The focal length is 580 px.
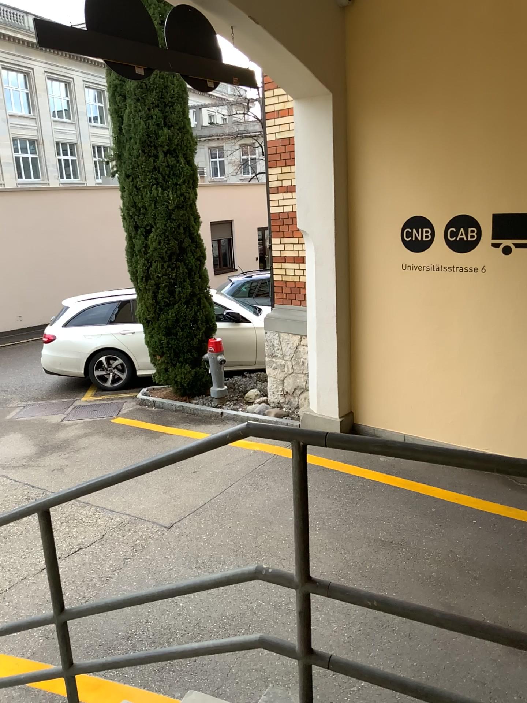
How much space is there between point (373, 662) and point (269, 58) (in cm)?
432

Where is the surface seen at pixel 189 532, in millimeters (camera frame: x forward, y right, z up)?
(4449, -557, -1443)

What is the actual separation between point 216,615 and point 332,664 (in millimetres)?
2034

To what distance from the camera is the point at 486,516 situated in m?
4.45

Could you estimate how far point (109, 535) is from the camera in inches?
178

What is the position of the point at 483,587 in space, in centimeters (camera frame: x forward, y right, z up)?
(369, 140, -154)

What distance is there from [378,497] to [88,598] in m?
2.39

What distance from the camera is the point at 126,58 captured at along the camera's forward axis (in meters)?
3.71

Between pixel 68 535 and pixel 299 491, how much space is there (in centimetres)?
357

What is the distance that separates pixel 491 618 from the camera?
3.54 m

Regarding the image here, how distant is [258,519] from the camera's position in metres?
4.54

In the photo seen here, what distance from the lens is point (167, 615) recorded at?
356 centimetres

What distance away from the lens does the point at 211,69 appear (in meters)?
4.28

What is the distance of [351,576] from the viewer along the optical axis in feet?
12.6

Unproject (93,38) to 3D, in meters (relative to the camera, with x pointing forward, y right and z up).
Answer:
(3.50, -1.02, 1.84)

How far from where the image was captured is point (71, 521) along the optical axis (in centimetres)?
482

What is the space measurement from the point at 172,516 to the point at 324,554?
4.38 feet

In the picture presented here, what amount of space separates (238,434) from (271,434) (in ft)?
0.49
